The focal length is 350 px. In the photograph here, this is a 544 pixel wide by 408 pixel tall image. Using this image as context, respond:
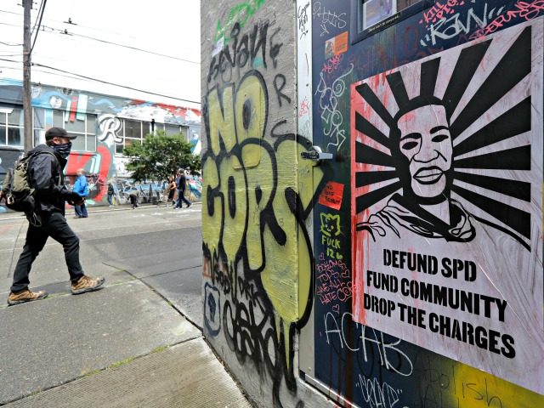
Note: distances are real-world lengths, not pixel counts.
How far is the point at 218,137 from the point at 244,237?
0.87 m

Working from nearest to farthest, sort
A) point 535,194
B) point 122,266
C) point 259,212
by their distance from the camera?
point 535,194 → point 259,212 → point 122,266

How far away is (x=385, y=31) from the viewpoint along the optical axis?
1.41 metres

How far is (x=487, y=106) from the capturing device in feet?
3.67

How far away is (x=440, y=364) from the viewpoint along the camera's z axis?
4.19 ft

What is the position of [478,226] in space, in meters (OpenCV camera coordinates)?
(0.68, 0.07, 1.15)

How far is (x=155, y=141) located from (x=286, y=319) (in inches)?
777

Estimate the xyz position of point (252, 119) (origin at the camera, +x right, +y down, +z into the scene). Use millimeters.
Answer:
(-128, -564, 2320)

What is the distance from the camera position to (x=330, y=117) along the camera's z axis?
5.57 ft

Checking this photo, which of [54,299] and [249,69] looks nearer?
[249,69]

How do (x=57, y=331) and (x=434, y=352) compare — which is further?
(x=57, y=331)

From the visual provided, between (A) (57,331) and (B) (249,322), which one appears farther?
(A) (57,331)

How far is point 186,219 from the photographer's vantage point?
10.5m

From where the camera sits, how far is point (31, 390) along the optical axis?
8.03ft

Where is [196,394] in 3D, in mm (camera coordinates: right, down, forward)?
(-535, 1356, 2473)

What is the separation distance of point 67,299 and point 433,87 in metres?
4.27

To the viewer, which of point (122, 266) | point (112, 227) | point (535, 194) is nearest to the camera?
point (535, 194)

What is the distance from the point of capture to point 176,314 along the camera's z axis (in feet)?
11.7

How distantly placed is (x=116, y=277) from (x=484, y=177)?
474 cm

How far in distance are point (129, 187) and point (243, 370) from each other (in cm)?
2140

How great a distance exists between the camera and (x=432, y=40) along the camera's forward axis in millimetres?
1250

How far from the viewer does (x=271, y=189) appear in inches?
83.9

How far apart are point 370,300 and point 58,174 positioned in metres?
3.91
